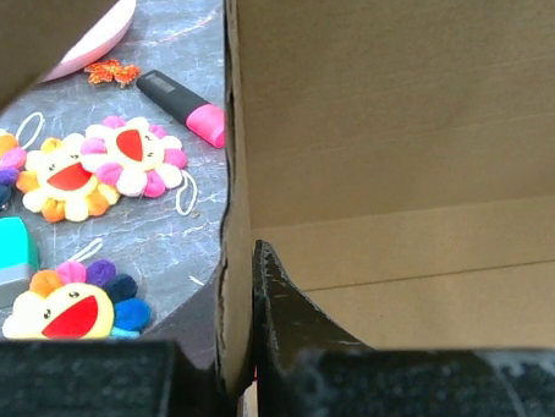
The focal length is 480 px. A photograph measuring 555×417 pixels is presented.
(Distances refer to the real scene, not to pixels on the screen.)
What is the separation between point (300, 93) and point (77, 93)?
0.294m

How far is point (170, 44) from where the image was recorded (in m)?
0.440

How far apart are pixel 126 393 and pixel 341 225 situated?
213 mm

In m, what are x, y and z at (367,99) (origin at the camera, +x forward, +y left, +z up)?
(0.169, -0.032, 0.038)

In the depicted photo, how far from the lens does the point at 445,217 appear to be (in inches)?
9.76

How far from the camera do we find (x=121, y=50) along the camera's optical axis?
0.433 meters

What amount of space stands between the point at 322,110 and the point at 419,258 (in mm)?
130

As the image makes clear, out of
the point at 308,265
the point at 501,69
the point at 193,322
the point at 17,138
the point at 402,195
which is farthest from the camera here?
the point at 17,138

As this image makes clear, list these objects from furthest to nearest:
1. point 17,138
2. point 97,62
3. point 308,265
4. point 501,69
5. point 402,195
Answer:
1. point 97,62
2. point 17,138
3. point 308,265
4. point 402,195
5. point 501,69

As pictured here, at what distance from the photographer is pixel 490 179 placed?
226 mm

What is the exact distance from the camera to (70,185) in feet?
0.991

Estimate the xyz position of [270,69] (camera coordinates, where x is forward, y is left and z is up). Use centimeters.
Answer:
(15.0, 0.2, 4.4)

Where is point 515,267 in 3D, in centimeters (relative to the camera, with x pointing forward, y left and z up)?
(28.4, -13.9, -3.4)

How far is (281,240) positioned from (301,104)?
0.093 m

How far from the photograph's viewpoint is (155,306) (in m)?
0.269

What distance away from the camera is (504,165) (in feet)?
0.713

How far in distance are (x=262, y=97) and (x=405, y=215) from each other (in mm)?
116

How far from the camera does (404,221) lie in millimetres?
246

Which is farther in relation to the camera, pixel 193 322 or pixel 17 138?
pixel 17 138

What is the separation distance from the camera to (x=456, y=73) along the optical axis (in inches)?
6.44

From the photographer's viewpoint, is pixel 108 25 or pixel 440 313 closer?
pixel 440 313

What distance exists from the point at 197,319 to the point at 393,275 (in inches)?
7.90

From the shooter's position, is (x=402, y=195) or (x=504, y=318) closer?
(x=402, y=195)
